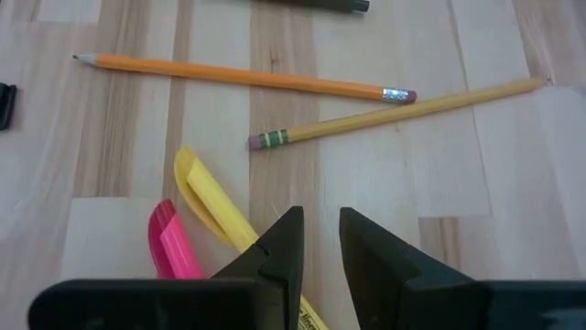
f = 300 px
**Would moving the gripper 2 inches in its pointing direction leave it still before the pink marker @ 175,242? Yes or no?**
No

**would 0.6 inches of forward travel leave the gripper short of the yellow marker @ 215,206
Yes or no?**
Yes

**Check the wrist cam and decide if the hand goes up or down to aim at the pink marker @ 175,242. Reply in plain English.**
Direction: down.

